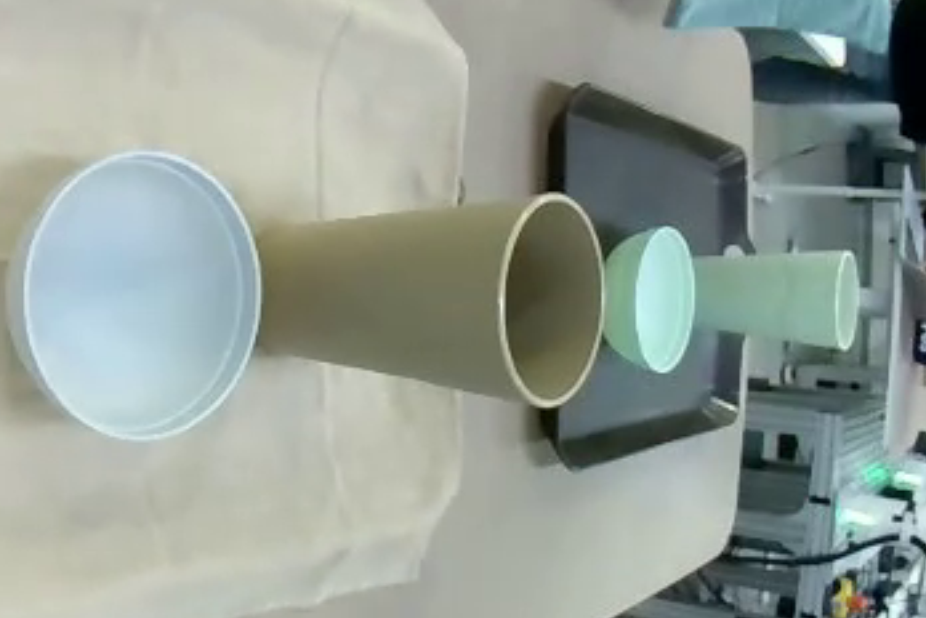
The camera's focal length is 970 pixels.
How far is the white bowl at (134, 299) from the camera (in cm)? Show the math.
Actual size ≈ 12.0 cm
Edges: (134, 153), (134, 440)
Size in the image = 440 − 153 = 287 px
Distance from the camera = focal length × actual size ÷ size in the image = 970 × 12.0 ÷ 287 = 40.6 cm
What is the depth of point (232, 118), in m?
0.482
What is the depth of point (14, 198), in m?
0.384
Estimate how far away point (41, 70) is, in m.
0.382
